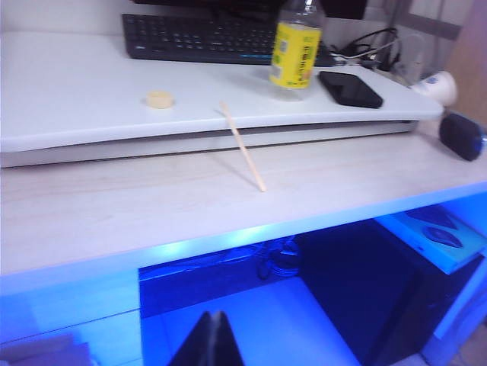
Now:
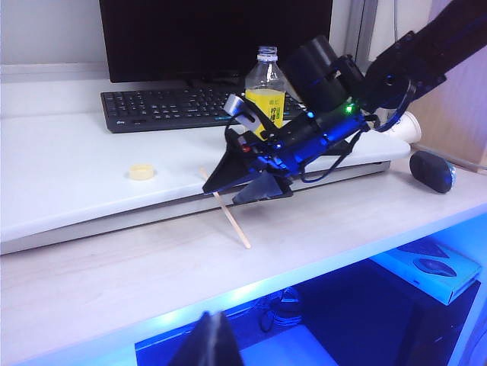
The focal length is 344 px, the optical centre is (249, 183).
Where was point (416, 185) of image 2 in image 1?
[442, 149]
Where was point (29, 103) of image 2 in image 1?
[46, 17]
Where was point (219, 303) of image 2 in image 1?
[227, 239]
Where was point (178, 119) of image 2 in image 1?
[201, 51]
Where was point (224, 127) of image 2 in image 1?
[248, 66]
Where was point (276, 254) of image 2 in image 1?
[290, 200]
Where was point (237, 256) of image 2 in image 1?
[250, 197]
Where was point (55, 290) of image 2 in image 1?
[65, 206]
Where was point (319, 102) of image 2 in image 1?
moved
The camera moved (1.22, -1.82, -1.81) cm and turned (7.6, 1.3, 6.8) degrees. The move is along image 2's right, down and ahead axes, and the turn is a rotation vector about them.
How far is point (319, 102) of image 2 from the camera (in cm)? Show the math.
Match in image 1: it moved, so can't triangulate
Depth by eye ≈ 39.1 cm
